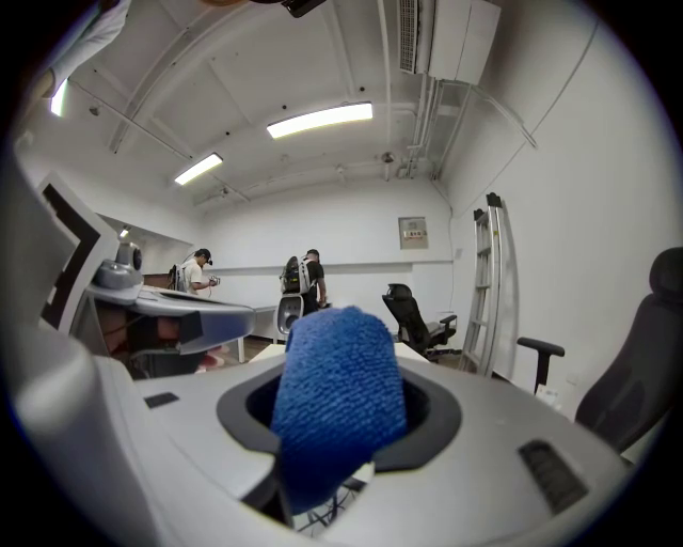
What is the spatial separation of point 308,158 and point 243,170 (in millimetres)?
1387

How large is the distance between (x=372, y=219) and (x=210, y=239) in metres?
4.123

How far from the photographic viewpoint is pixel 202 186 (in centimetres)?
285.1

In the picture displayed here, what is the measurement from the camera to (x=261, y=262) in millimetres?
3134

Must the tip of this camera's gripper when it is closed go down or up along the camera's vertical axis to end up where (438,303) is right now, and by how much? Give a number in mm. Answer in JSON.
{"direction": "down", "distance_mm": 508}

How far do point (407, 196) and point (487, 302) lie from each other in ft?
7.209

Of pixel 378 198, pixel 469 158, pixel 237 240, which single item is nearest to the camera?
pixel 469 158

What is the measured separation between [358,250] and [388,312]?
1189mm

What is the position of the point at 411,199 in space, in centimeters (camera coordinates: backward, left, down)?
(-266.0, -128.4, -130.4)

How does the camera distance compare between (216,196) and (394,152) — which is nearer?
(394,152)

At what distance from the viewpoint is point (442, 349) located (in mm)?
2210

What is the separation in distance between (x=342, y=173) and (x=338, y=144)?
495 millimetres

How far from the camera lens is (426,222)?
2565 millimetres

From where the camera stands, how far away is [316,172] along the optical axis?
2.742 m

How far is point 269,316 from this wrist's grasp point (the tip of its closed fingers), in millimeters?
3342

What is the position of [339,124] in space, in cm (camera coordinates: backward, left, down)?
(-188.6, 2.2, -216.1)

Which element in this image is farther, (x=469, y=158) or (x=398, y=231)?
(x=398, y=231)

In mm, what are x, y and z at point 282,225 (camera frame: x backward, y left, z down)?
(-3116, 1215, -912)

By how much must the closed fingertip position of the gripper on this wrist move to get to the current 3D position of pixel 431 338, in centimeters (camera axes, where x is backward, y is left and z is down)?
(-141.3, -98.1, 67.9)

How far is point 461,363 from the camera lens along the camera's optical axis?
1.515m

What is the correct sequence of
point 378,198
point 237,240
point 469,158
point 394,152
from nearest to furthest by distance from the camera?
point 469,158 < point 394,152 < point 378,198 < point 237,240

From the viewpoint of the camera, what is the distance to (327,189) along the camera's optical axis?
3009 millimetres

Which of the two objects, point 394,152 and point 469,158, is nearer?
point 469,158

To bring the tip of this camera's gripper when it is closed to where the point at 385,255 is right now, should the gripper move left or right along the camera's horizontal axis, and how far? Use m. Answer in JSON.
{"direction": "right", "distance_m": 0.764}

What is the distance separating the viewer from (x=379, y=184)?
110.78 inches

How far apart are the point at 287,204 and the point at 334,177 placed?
111.9cm

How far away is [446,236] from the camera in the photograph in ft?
8.083
